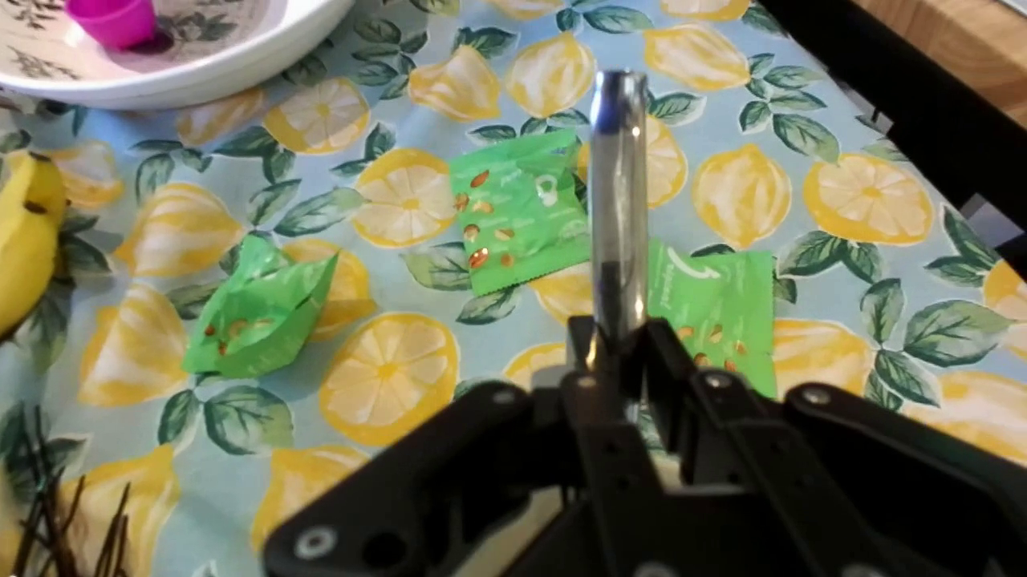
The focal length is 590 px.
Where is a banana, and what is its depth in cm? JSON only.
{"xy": [28, 241], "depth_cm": 32.6}
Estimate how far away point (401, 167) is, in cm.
39.7
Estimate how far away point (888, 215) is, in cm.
36.6
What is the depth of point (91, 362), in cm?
33.7
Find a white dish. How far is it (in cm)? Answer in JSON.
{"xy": [217, 83], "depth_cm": 39.2}
